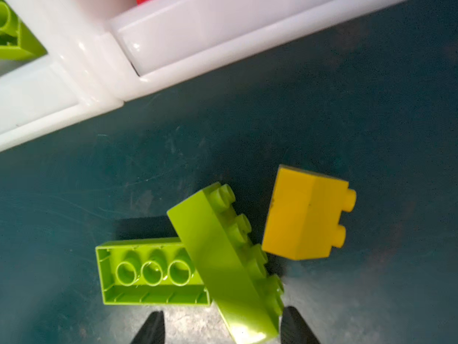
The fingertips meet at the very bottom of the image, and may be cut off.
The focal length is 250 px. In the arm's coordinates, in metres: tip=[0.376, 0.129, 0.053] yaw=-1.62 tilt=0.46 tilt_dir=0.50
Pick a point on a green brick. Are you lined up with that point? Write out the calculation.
Green brick: at (146, 269)
Where the gripper would land: (228, 318)
Error right in the picture ~ -0.047 m
Error up in the picture ~ 0.008 m
Picture right, in the arm's axes = (cos(yaw), sin(yaw)) = (cos(-1.62), sin(-1.62)) = (-0.049, -0.999)
Picture up, in the arm's axes = (-sin(yaw), cos(yaw)) = (0.999, -0.049)
Move = error right * picture right + error up * picture up = -0.047 * (-0.049, -0.999) + 0.008 * (0.999, -0.049) = (0.010, 0.047) m
Target = tip + move = (0.376, 0.129) + (0.010, 0.047) = (0.386, 0.176) m
Length of the move = sqrt(0.010**2 + 0.047**2) = 0.048 m
Lined up (within 0.02 m)? 0.048 >= 0.02, so no
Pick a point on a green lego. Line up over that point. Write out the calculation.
Green lego: at (245, 291)
Where the gripper would land: (228, 318)
Error right in the picture ~ 0.007 m
Error up in the picture ~ 0.011 m
Picture right, in the arm's axes = (cos(yaw), sin(yaw)) = (cos(-1.62), sin(-1.62)) = (-0.049, -0.999)
Picture up, in the arm's axes = (-sin(yaw), cos(yaw)) = (0.999, -0.049)
Move = error right * picture right + error up * picture up = 0.007 * (-0.049, -0.999) + 0.011 * (0.999, -0.049) = (0.011, -0.008) m
Target = tip + move = (0.376, 0.129) + (0.011, -0.008) = (0.387, 0.121) m
Length of the move = sqrt(0.011**2 + (-0.008)**2) = 0.014 m
Lined up before the move (within 0.02 m)? 0.014 < 0.02, so yes
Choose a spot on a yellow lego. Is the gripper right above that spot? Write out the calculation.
Yellow lego: at (309, 197)
Where the gripper would land: (228, 318)
Error right in the picture ~ 0.031 m
Error up in the picture ~ 0.049 m
Picture right, in the arm's axes = (cos(yaw), sin(yaw)) = (cos(-1.62), sin(-1.62)) = (-0.049, -0.999)
Picture up, in the arm's axes = (-sin(yaw), cos(yaw)) = (0.999, -0.049)
Move = error right * picture right + error up * picture up = 0.031 * (-0.049, -0.999) + 0.049 * (0.999, -0.049) = (0.047, -0.033) m
Target = tip + move = (0.376, 0.129) + (0.047, -0.033) = (0.423, 0.096) m
Length of the move = sqrt(0.047**2 + (-0.033)**2) = 0.057 m
Lined up (within 0.02 m)? 0.057 >= 0.02, so no
